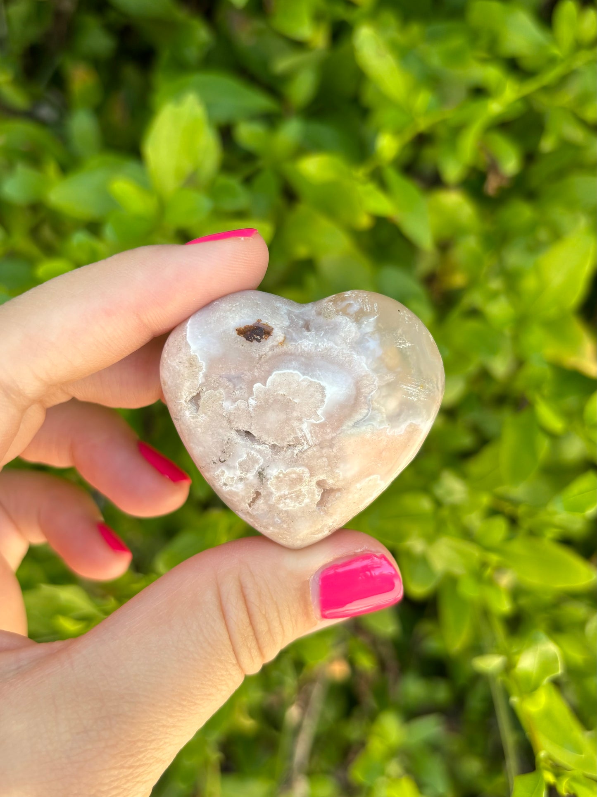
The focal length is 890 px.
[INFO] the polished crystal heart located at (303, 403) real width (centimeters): 5.4
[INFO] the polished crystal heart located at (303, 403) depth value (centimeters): 17.7
